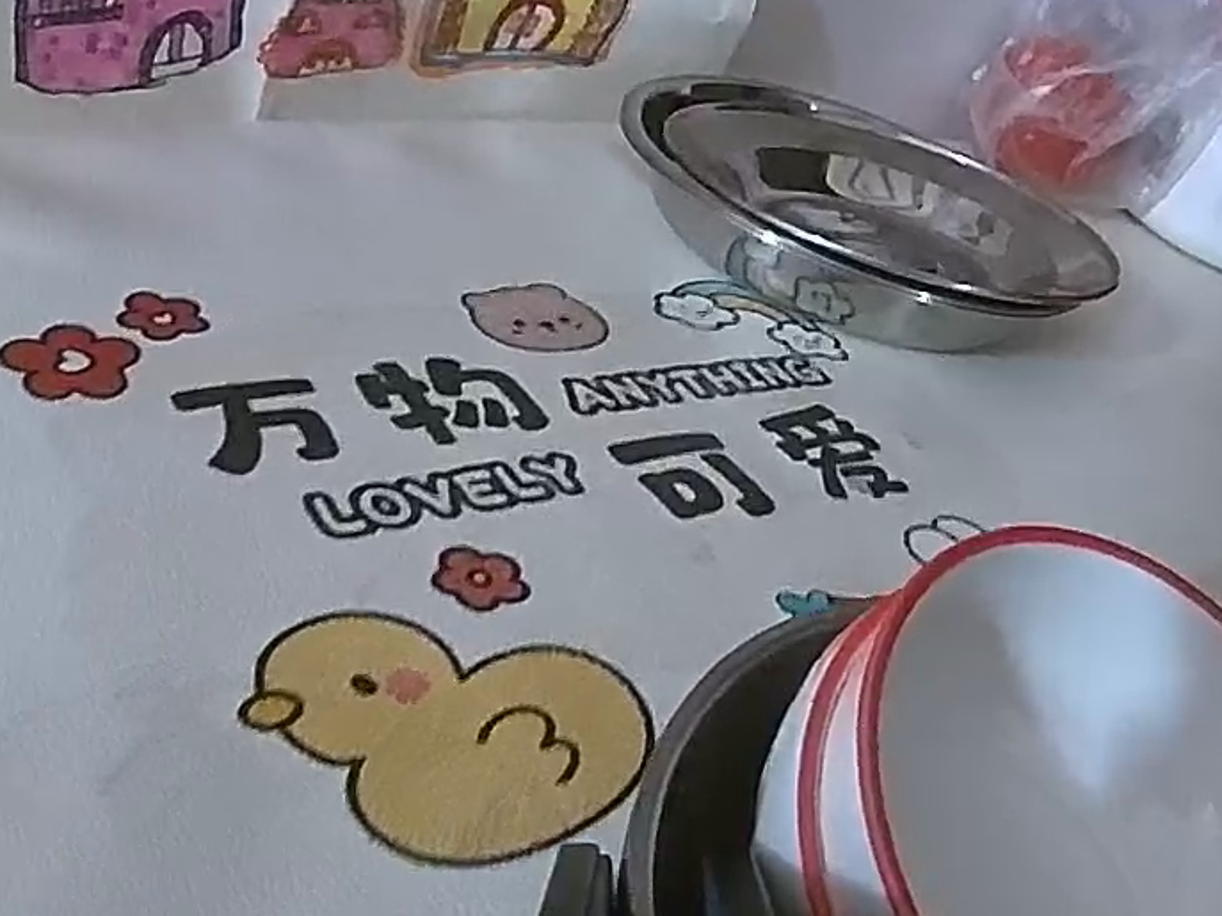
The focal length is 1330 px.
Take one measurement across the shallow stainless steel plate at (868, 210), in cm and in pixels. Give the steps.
Real span ≈ 15.2 cm
Edges: (623, 136), (1082, 309)
Span in pixels = √((1082 − 623)² + (309 − 136)²) = 491 px
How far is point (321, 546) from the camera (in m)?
0.253
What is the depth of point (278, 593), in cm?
23.9
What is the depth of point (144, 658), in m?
0.216
